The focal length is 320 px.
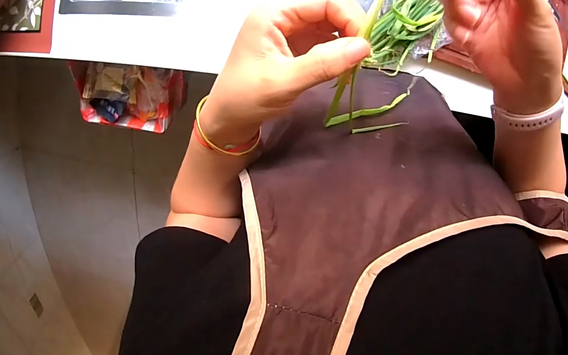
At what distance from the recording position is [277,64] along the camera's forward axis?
0.576ft

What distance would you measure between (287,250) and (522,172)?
0.227 metres

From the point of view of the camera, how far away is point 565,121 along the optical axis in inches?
19.40

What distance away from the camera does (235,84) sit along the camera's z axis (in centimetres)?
19.0

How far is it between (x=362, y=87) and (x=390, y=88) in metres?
0.047

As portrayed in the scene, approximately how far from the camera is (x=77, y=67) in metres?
0.511

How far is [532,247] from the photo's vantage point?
19.0cm

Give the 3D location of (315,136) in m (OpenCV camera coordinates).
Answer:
(0.027, -0.036, 0.274)

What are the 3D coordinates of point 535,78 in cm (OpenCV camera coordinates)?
(16.2, -5.7, 14.9)

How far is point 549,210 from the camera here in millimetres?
221

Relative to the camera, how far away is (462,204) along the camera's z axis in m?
0.210

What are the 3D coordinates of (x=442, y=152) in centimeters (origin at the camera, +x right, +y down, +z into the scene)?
(13.8, -1.9, 25.3)

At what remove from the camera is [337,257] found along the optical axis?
195 millimetres

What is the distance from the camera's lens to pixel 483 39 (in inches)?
6.61
